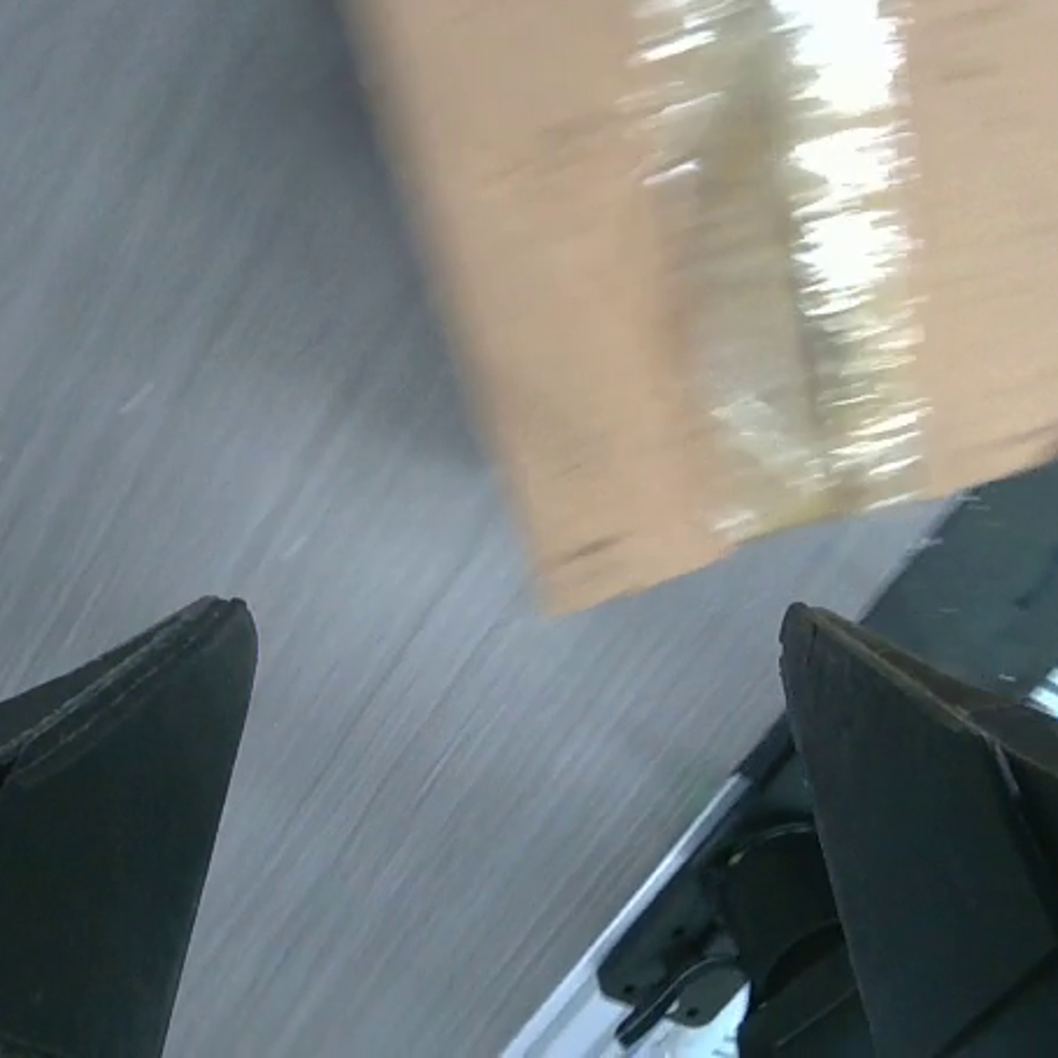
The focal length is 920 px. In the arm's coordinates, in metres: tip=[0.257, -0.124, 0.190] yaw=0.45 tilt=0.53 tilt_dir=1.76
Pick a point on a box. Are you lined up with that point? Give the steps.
Box: pixel (501, 52)
Where the gripper would land: (441, 374)
Gap right in the image ≈ 0.007 m
Gap up in the image ≈ 0.090 m
Image right, in the arm's axes = (cos(yaw), sin(yaw)) = (cos(0.45), sin(0.45)) = (0.900, 0.435)
Image up, in the arm's axes = (-sin(yaw), cos(yaw)) = (-0.435, 0.900)
Move = gap right × image right + gap up × image up = 0.007 × (0.900, 0.435) + 0.090 × (-0.435, 0.900) = (-0.033, 0.084) m
Goal = tip + move = (0.257, -0.124) + (-0.033, 0.084) = (0.224, -0.040) m
Distance to move = √((-0.033)² + 0.084²) = 0.090 m
Lined up (within 0.02 m)? 0.090 ≥ 0.02, so no
